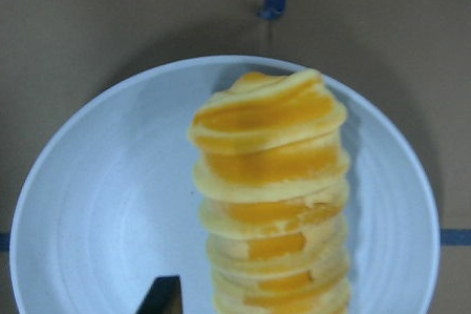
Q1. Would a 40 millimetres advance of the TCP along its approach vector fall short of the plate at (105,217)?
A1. yes

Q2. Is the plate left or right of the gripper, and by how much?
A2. For the plate: 103 millimetres to the left.

